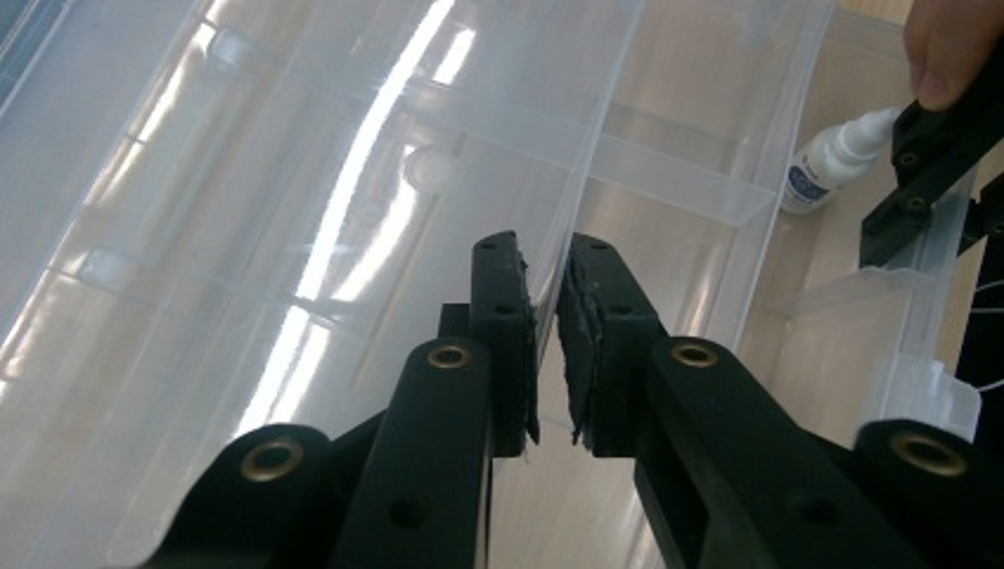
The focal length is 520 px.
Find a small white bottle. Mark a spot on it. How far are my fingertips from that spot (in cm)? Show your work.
Where the fingertips would meet: pixel (545, 318), depth ≈ 11.4 cm
Small white bottle: pixel (832, 160), depth ≈ 24.7 cm
Forward = object depth - fingertip depth = 24.7 - 11.4 = 13.3 cm
Right of the fingertips ≈ 15.0 cm
Down from the fingertips ≈ -6.8 cm
Straight-line distance = √(forward² + right² + down²) = √(13.3² + 15.0² + (-6.8)²) = 21.2 cm
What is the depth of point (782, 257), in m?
0.295
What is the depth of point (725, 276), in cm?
29.5
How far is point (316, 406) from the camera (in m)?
0.280
